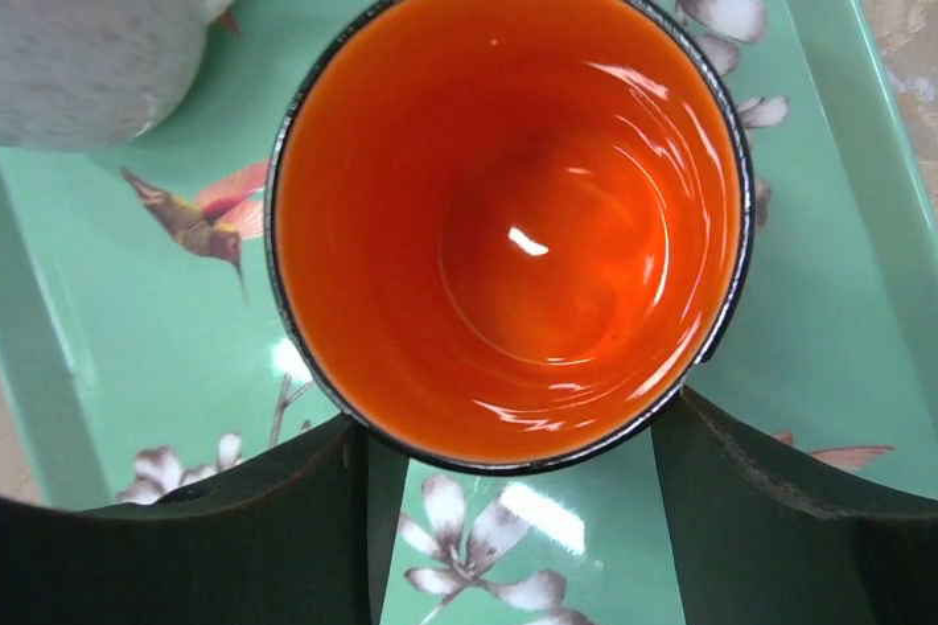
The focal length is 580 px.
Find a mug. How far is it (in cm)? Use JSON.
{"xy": [509, 192], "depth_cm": 14.7}
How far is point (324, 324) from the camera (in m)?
0.111
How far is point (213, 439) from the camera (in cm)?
21.1
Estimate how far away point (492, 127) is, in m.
0.135
